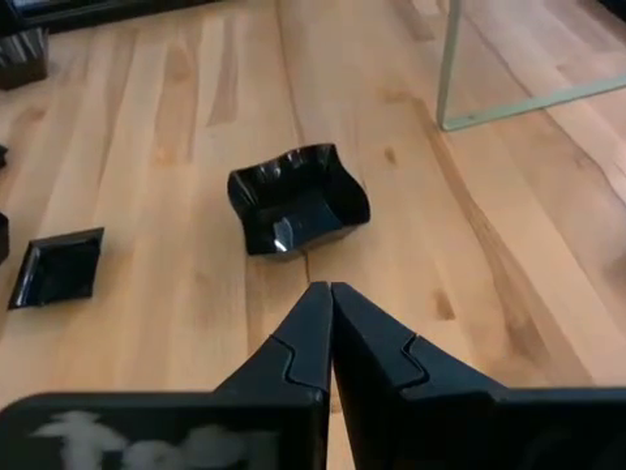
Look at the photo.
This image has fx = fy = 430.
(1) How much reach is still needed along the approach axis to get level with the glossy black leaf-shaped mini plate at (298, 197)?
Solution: 22.2 centimeters
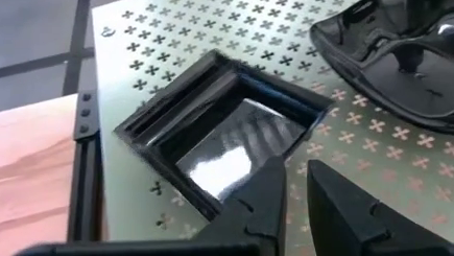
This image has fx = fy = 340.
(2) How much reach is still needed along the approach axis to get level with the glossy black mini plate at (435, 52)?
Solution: 5.8 centimeters
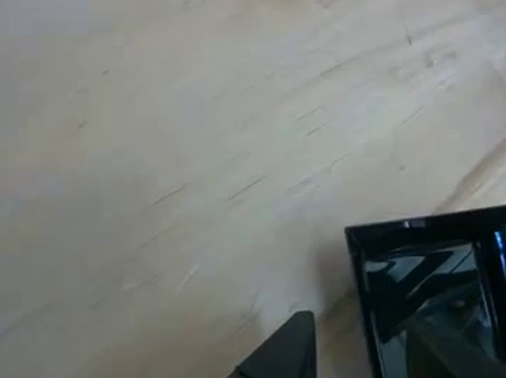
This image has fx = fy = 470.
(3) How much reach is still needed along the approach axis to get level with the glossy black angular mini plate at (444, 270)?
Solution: 3.6 centimeters
